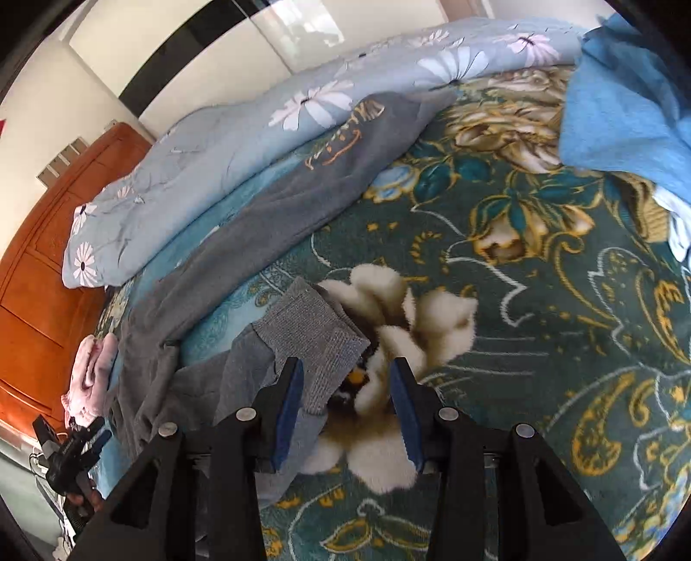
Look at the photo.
Depth to pixel [234, 115], please.
[1] 64.6 in
[2] 39.4 in
[3] 24.1 in
-> 2
Depth to pixel [441, 220], please.
[1] 2.4 in
[2] 7.8 in
[3] 4.4 in
-> 2
Depth to pixel [141, 155], please.
[1] 42.1 in
[2] 26.0 in
[3] 110.5 in
[4] 68.2 in
-> 1
Depth to pixel [387, 261], please.
[1] 17.7 in
[2] 8.1 in
-> 2
Depth to pixel [355, 206], please.
[1] 10.3 in
[2] 5.2 in
[3] 20.4 in
-> 1
